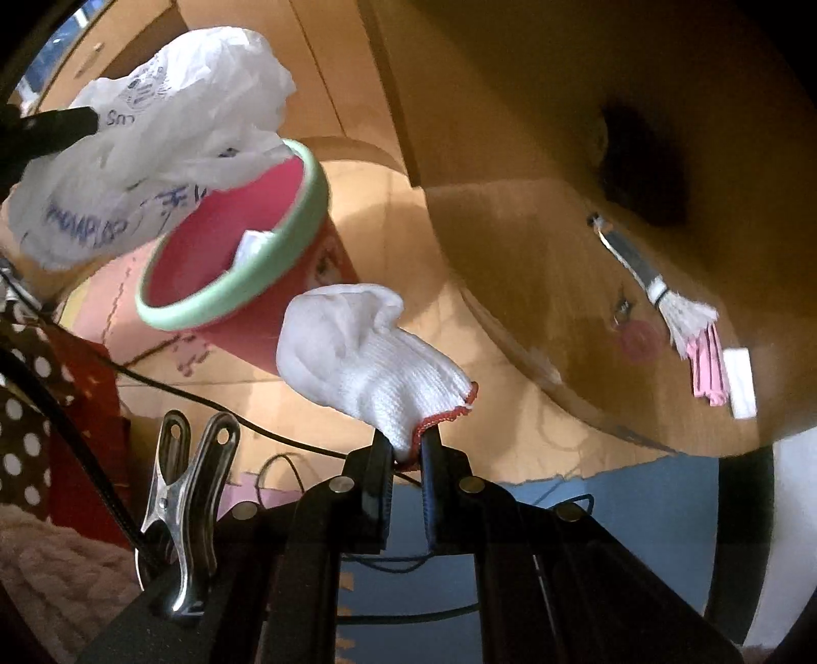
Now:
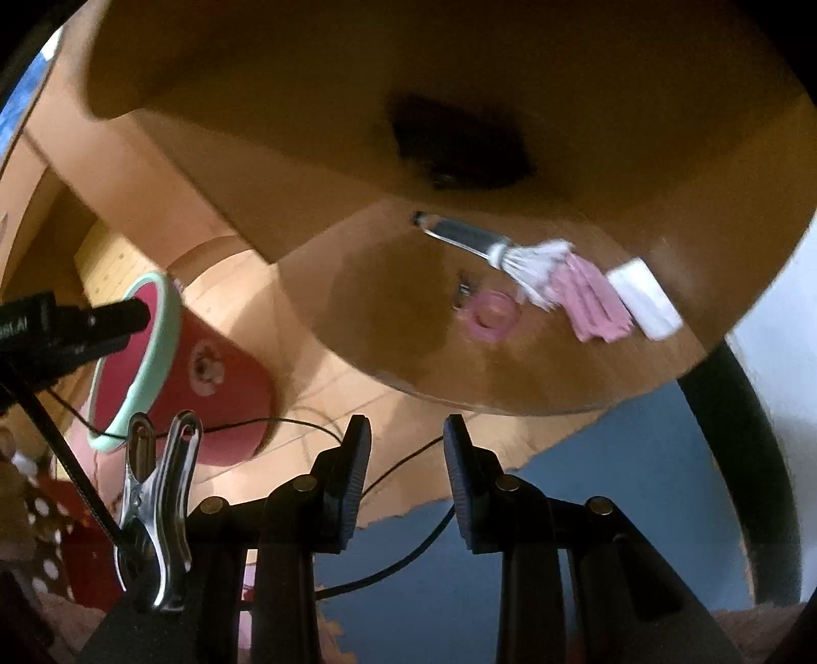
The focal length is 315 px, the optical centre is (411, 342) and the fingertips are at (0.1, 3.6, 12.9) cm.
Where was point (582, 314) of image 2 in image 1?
[707, 376]
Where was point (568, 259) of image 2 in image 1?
[709, 326]
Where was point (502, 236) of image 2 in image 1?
[659, 275]
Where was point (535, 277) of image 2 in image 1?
[687, 329]
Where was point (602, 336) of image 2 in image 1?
[710, 399]
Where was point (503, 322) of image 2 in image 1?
[648, 352]
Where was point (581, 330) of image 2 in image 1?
[699, 387]
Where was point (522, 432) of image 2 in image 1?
[597, 448]
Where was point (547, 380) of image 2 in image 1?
[663, 414]
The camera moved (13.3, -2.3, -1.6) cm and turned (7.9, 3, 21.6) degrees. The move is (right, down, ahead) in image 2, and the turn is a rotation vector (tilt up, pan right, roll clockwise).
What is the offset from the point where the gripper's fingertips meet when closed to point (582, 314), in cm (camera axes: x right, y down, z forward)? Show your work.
Same point in image 1: (707, 376)
Lens distortion: too large to triangulate
Estimated depth: about 24.1 cm
Right of the camera: about 14.8 cm
Down from the camera: about -2.4 cm
From the fingertips = (right, down, depth) - fingertips = (14.8, -2.4, 24.1) - (0.1, 3.6, 12.9) = (14.7, -6.0, 11.2) cm
Is that point where the fingertips would close? no
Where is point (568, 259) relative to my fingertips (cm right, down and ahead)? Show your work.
Same point in image 1: (709, 326)
Lens distortion: too large to triangulate
Estimated depth: about 24.5 cm
Right of the camera: about 13.8 cm
Down from the camera: about -7.3 cm
From the fingertips = (right, down, depth) - fingertips = (13.8, -7.3, 24.5) - (0.1, 3.6, 12.9) = (13.7, -10.9, 11.6) cm
Is that point where the fingertips would close? no
